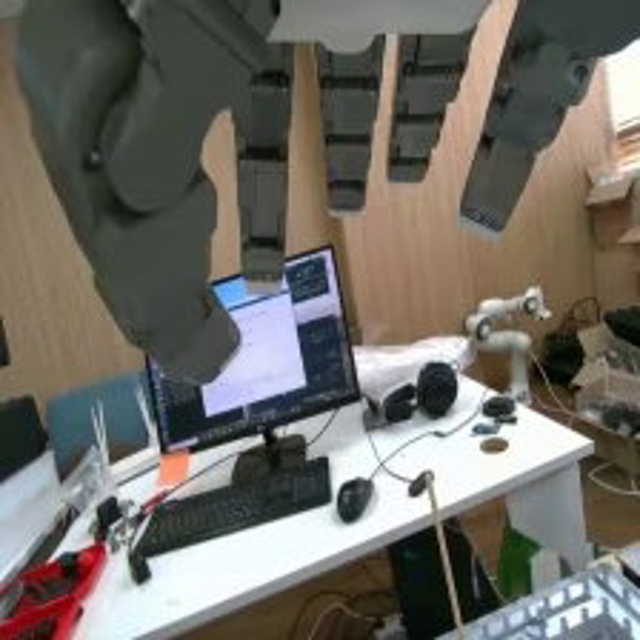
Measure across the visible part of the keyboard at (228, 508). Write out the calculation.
Physical size ≈ 44.1 cm
Opposite edges: (142, 534), (329, 480)
Size in pixels = √((329 − 142)² + (534 − 480)²) = 195 px
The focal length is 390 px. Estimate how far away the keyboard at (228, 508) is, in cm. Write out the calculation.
Distance = focal length × physical size ÷ size in pixels = 390 × 44.1 ÷ 195 = 88.2 cm
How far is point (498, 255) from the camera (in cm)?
293.9
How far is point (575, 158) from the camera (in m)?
2.999
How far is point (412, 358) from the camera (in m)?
1.167
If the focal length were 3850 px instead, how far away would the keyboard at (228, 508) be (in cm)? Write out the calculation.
Distance = focal length × physical size ÷ size in pixels = 3850 × 44.1 ÷ 195 = 870.7 cm
